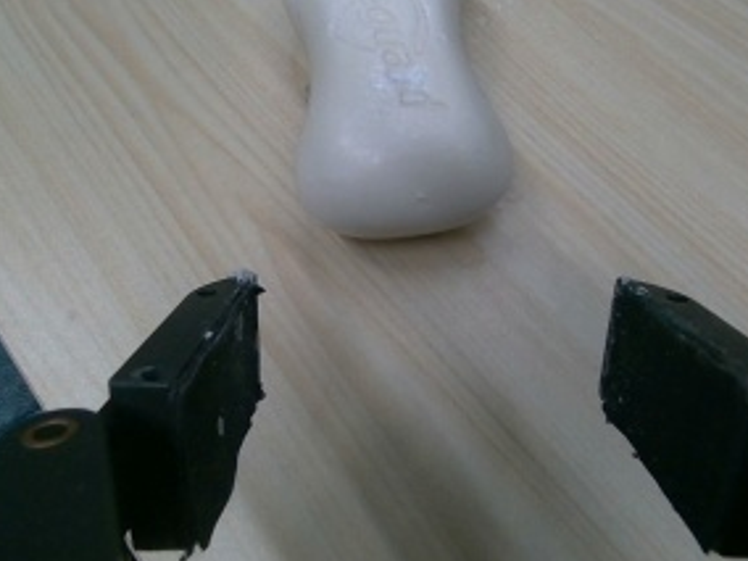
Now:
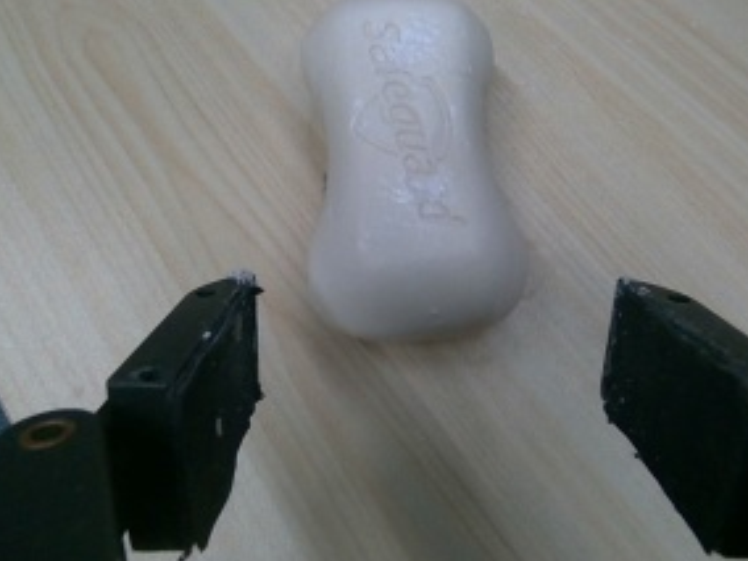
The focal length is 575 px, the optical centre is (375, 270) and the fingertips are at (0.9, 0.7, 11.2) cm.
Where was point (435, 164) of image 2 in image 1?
[413, 57]
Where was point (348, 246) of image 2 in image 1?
[332, 137]
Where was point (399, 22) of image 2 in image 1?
out of view
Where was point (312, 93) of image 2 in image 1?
[292, 22]
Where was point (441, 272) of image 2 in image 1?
[425, 154]
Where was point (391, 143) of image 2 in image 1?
[369, 41]
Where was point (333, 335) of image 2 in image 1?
[323, 244]
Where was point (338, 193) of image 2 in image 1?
[320, 93]
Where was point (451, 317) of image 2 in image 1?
[438, 200]
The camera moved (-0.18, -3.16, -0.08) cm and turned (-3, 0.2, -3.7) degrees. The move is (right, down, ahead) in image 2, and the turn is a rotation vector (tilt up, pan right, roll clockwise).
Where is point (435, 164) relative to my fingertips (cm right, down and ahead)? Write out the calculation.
Match in image 1: (413, 57)
Lens distortion: small
Corrected for the turn = (413, 57) rotated by (3, -0.2, 3.7) degrees = (427, 25)
Shift in y = 25 - 164 = -139 px
Pixels from centre = 25 - 270 = -245 px
Depth = (focal length * move down - pixels from centre * move ahead) / shift = (575 * (-3.16) - (-245) * (-0.08)) / (-139) = (-1817 - 19.6) / (-139) = -1836.6 / (-139) = 13.2 cm
Right of the camera = (x - centre x) * depth / focal length = (435 - 375) * 13.2 / 575 = 1.4 cm
Down from the camera = (y - centre y) * depth / focal length = (164 - 270) * 13.2 / 575 = -2.4 cm
From the fingertips = (right, down, depth) - fingertips = (1.4, -2.4, 13.2) - (0.9, 0.7, 11.2) = (0.5, -3.1, 2.0) cm
Would closing now pinch that exact spot? no
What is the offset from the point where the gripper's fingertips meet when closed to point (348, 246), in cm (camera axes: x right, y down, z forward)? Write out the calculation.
Match in image 1: (332, 137)
Lens distortion: small
Corrected for the turn = (332, 137) rotated by (3, -0.2, 3.7) degrees = (339, 102)
Shift in y = 102 - 246 = -144 px
Pixels from centre = 102 - 270 = -168 px
Depth = (focal length * move down - pixels from centre * move ahead) / shift = (575 * (-3.16) - (-168) * (-0.08)) / (-144) = (-1817 - 13.44) / (-144) = -1830.44 / (-144) = 12.7 cm
Right of the camera = (x - centre x) * depth / focal length = (348 - 375) * 12.7 / 575 = -0.6 cm
Down from the camera = (y - centre y) * depth / focal length = (246 - 270) * 12.7 / 575 = -0.5 cm
From the fingertips = (right, down, depth) - fingertips = (-0.6, -0.5, 12.7) - (0.9, 0.7, 11.2) = (-1.5, -1.2, 1.5) cm
Would closing now pinch that exact spot? no
